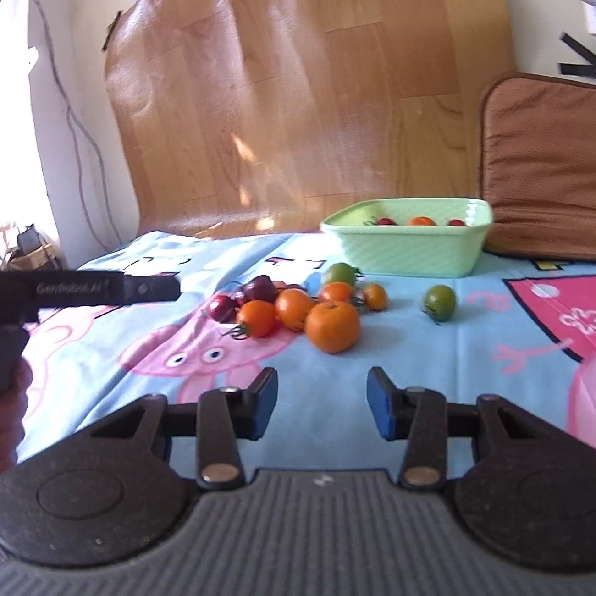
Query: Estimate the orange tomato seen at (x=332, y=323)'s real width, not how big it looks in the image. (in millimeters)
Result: My estimate is 37 mm.
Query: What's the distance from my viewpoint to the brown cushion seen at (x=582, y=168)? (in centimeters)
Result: Estimated at 35.9 cm.
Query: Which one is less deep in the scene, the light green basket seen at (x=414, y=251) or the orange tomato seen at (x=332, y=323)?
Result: The orange tomato is closer.
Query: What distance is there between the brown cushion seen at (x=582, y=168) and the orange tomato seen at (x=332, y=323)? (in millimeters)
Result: Around 439 mm, point to point.
